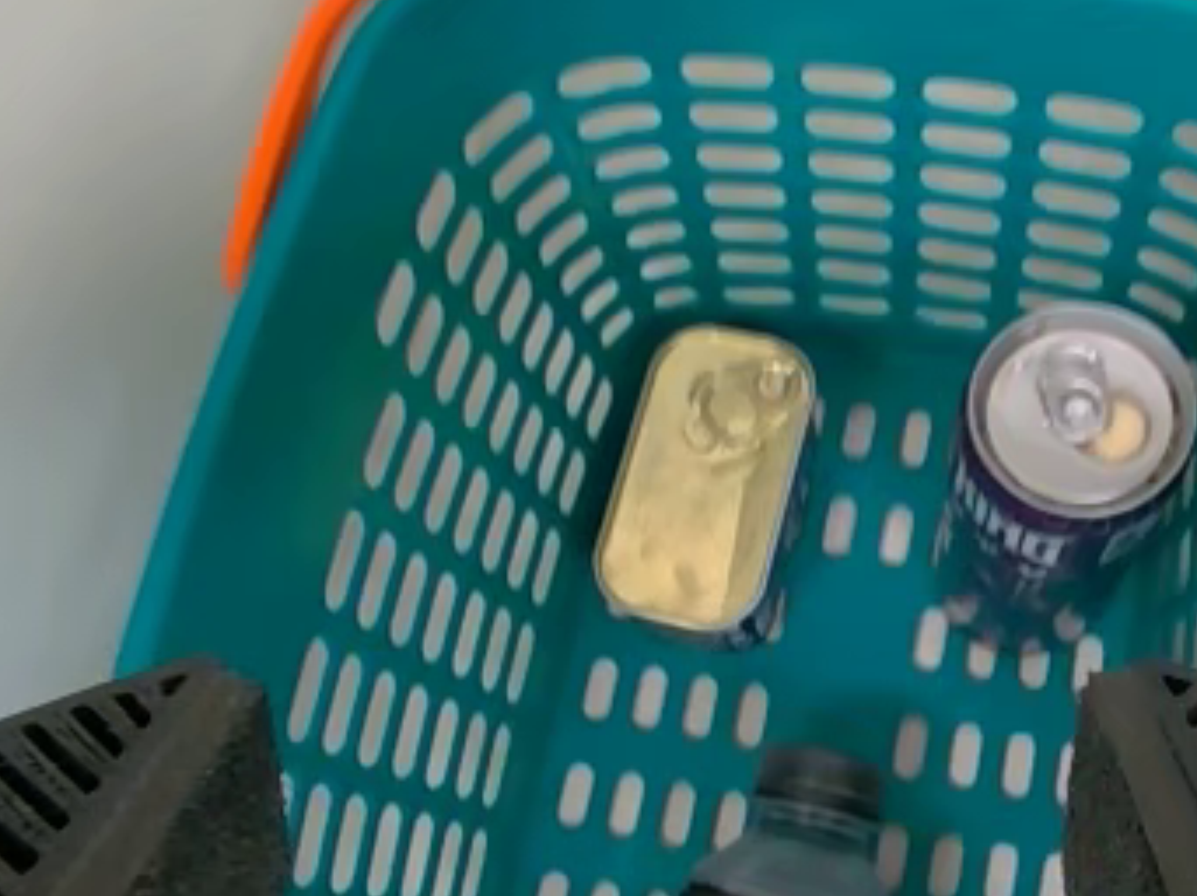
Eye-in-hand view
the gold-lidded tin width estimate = 2 in
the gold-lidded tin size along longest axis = 4 in
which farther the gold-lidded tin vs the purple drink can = the gold-lidded tin
